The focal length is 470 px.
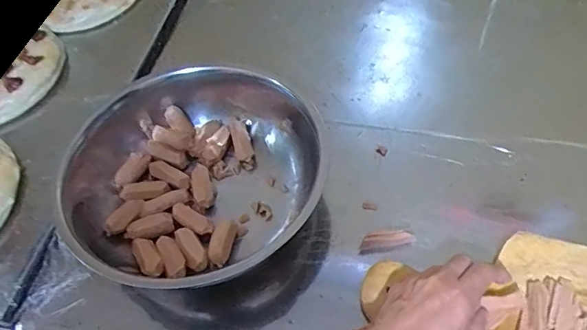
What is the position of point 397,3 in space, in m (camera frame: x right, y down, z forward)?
(0.158, -0.245, 0.707)

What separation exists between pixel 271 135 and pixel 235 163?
6.5 cm

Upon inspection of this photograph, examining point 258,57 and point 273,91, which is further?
point 258,57

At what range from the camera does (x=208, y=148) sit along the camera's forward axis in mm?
530

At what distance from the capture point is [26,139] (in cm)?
58.3

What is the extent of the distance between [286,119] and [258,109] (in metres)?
0.04

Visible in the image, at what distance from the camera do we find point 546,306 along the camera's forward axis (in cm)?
39.1

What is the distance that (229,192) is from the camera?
0.52 m

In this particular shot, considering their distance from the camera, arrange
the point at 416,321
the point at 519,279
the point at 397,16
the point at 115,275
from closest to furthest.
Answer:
the point at 416,321
the point at 115,275
the point at 519,279
the point at 397,16

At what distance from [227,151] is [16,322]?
27.1 centimetres

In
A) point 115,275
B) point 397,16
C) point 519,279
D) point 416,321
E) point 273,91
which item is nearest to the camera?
point 416,321

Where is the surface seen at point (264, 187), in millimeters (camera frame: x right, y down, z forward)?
(-32, 25, 515)

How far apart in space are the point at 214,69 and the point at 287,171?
0.14m

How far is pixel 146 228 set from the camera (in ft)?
1.56

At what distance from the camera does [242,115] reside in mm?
550

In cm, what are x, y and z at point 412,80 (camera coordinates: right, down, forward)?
(15.9, -11.3, 62.7)

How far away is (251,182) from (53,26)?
42.0 cm

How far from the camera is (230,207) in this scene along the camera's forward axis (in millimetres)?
505

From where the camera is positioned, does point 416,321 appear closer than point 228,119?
Yes

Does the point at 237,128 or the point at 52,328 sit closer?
the point at 52,328

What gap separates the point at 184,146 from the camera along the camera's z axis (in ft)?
1.74

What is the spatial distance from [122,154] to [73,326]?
19.0cm

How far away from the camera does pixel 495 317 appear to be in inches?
15.72
